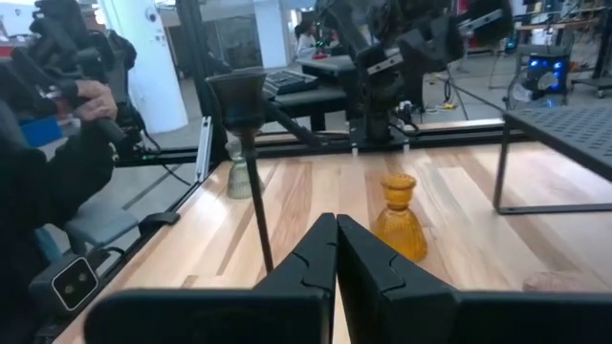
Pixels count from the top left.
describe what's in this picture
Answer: A wrist camera view of a workbench with an amber vase-shaped object, a clear glass-like one, a tall dark stemmed object and a black wire rack, with robot arms and someone's hand at the left.
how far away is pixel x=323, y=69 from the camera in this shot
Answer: 109.1 centimeters.
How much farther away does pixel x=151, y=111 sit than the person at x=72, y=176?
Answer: 301.4 centimeters.
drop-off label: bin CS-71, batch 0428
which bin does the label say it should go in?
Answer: CS-71
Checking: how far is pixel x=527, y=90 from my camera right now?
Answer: 309.9 centimeters.
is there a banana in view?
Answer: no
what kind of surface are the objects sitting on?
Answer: light wood tabletop
